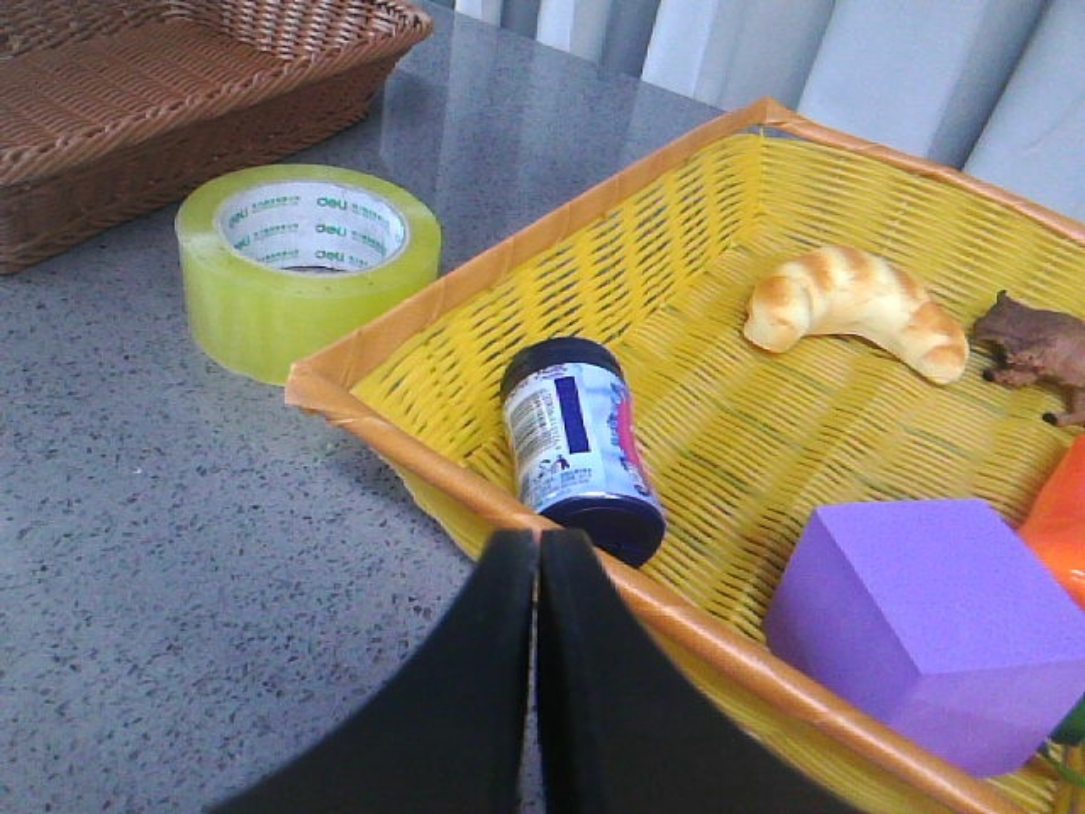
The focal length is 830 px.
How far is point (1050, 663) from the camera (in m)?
0.220
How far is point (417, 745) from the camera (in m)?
0.065
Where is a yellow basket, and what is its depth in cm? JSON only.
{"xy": [646, 267], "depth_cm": 40.9}
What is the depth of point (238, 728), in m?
0.247
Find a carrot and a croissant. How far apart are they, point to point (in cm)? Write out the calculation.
Carrot: pixel (1053, 529), depth ≈ 30.1 cm
Croissant: pixel (838, 289), depth ≈ 41.9 cm
Offset across the image ≈ 10.6 cm
Depth offset = 41.9 − 30.1 = 11.8 cm
Total distance = √(offset across the image² + depth offset²) = √(10.6² + 11.8²) = 15.9 cm
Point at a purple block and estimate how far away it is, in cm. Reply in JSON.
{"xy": [912, 606], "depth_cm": 23.1}
